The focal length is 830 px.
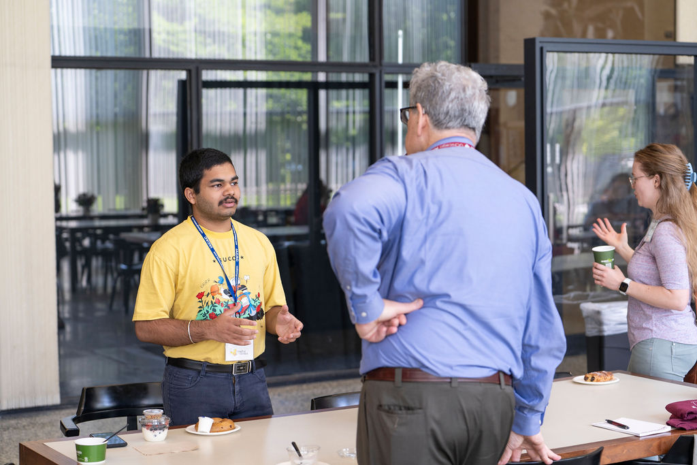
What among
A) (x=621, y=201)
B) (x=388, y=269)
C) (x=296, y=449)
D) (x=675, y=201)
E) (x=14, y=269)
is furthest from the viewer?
(x=621, y=201)

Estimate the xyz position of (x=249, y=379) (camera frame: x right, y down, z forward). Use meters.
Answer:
(-0.40, 0.59, 3.33)

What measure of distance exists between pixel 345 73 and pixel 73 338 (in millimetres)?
3064

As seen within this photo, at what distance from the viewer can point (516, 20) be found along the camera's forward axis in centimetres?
737

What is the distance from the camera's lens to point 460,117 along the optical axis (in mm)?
2105

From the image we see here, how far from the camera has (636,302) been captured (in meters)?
3.99

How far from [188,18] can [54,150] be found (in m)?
1.46

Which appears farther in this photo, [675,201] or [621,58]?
[621,58]

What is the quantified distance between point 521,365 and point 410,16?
17.6 feet

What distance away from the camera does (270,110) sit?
271 inches

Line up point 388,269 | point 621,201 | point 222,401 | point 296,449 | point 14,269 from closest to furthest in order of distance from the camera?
point 388,269, point 296,449, point 222,401, point 14,269, point 621,201

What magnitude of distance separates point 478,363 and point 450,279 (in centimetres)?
22

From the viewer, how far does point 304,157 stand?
23.1ft

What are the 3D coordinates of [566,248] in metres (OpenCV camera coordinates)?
(1.74, 0.13, 6.62)

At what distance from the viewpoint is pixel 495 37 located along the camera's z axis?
730cm

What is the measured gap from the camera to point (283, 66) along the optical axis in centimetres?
665

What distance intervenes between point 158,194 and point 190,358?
3.73 m

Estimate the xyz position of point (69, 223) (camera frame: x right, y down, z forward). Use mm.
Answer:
(-2191, -69, 6512)

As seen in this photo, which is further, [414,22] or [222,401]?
[414,22]

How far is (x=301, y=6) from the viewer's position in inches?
270

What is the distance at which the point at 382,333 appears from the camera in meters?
2.03

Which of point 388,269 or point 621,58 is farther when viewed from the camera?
point 621,58

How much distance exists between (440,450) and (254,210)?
200 inches
